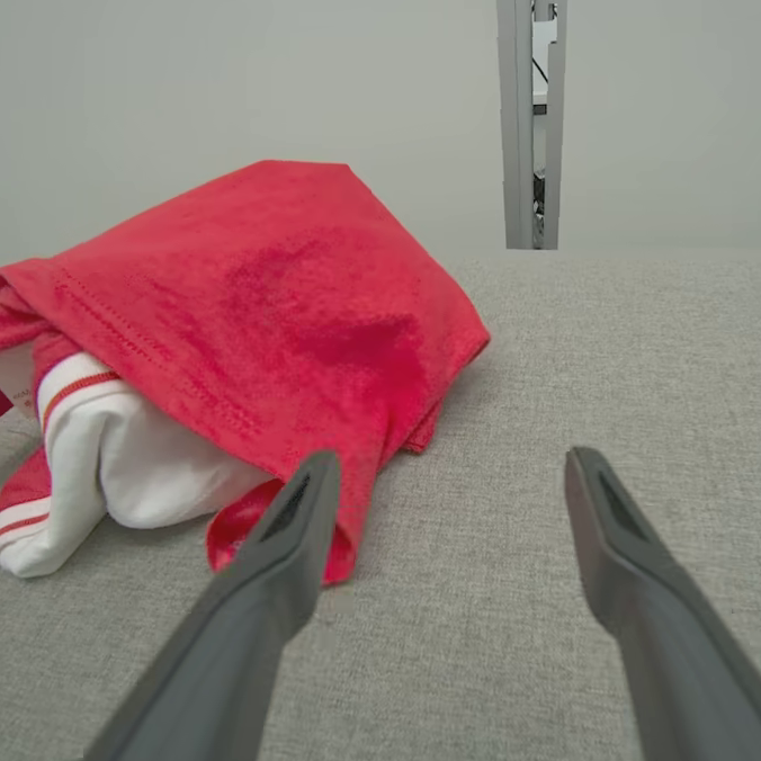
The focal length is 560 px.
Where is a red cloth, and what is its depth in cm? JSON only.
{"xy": [260, 298], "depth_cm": 20.1}
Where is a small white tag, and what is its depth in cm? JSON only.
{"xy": [6, 366], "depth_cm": 19.4}
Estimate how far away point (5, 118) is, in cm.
71.6
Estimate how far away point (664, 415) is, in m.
0.23
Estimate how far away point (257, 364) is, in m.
0.20
